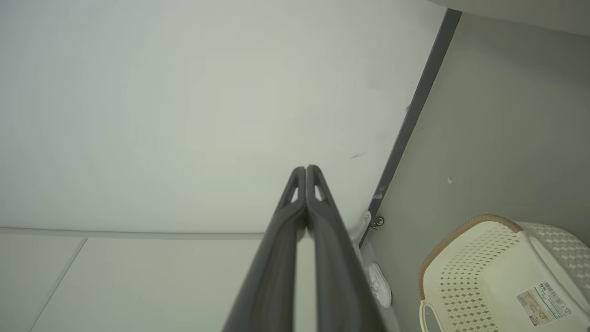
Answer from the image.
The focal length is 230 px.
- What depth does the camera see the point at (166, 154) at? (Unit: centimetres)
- 72.4 cm
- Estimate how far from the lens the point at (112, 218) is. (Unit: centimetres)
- 88.1 cm
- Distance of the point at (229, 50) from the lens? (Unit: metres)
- 0.554 m
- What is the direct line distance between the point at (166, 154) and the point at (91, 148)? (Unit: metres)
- 0.219 m
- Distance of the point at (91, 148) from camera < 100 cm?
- yes
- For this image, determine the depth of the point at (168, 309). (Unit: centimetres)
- 75.7 cm
